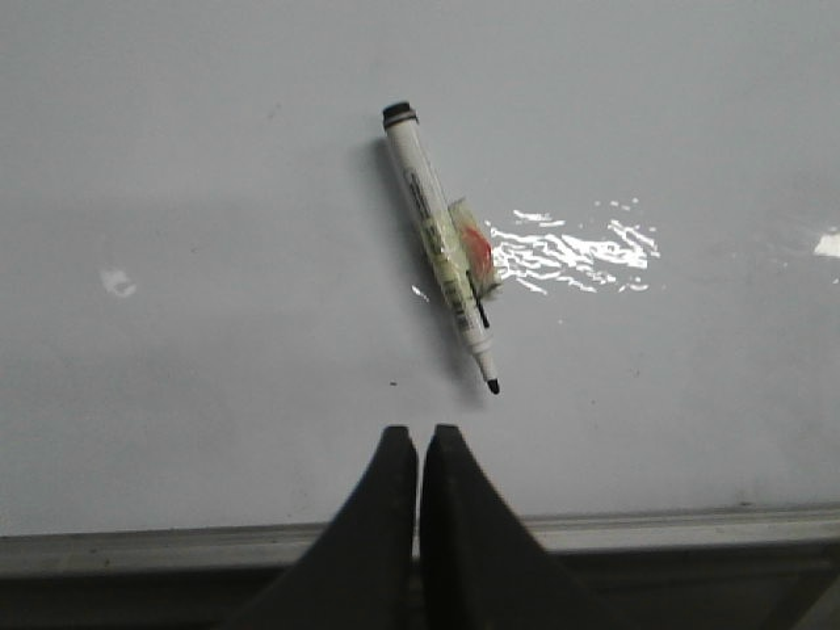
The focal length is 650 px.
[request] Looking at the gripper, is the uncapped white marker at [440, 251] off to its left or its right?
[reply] right
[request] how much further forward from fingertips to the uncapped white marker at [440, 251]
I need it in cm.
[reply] I'd say 16.6 cm.
